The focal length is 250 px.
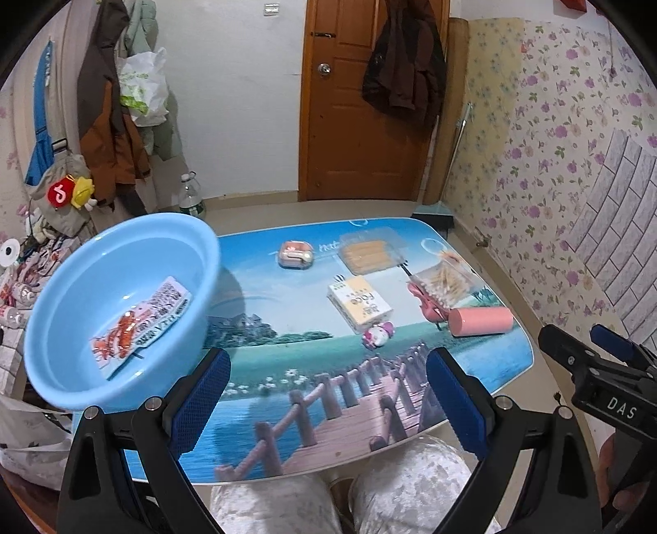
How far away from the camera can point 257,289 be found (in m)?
0.294

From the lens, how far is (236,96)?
3.381ft

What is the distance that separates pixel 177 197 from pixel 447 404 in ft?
5.605

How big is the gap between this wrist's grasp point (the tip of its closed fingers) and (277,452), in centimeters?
11.2

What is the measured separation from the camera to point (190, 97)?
951mm

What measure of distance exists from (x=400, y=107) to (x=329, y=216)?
0.766 metres

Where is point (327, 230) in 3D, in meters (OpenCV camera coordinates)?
(0.001, -0.078, 0.401)

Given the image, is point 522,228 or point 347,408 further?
point 522,228

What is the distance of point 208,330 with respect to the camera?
24.4 centimetres

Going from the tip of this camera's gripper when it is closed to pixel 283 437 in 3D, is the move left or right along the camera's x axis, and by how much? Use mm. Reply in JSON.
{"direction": "left", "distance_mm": 35}

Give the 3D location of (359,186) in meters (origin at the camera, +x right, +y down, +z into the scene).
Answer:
(0.212, -0.604, 1.569)

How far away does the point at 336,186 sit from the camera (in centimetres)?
154.4

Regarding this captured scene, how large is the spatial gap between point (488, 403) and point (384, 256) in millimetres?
296

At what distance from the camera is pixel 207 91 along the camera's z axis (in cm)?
96.1

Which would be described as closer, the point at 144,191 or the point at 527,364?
the point at 527,364

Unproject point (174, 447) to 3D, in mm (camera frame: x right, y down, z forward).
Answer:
(-46, 51, 53)

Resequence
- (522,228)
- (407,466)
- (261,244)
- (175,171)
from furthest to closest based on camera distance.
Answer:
(175,171) > (522,228) > (261,244) > (407,466)

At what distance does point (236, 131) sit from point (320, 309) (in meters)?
1.338

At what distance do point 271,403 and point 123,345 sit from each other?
17.7 cm

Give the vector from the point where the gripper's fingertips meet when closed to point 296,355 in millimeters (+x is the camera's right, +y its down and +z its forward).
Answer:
(-29, 39, 101)

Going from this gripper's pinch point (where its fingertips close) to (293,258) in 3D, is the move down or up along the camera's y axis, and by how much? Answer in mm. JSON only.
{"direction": "up", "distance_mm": 60}

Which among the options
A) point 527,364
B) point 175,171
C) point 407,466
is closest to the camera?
point 407,466

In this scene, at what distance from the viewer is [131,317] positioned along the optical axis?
22.6cm

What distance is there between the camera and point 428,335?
0.255m

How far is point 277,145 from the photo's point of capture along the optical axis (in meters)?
1.296

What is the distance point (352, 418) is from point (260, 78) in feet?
4.825
